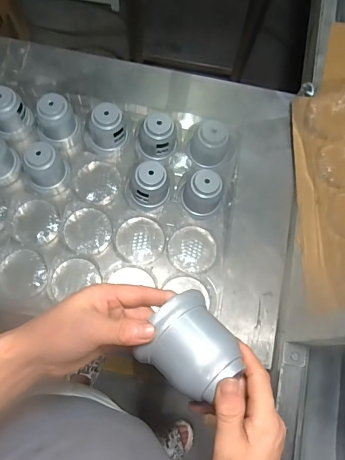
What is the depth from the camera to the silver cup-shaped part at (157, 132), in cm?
72.9
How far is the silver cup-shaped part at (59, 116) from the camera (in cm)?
74.7
